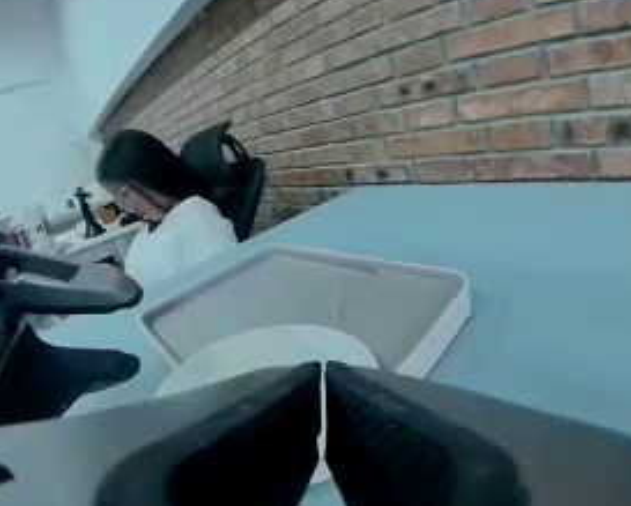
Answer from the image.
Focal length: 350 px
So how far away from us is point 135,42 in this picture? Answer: 129.6 cm
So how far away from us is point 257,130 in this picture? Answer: 112.4 cm
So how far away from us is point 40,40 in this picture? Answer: 261.4 cm
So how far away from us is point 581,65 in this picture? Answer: 41.8 cm
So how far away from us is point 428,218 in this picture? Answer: 55.1 cm
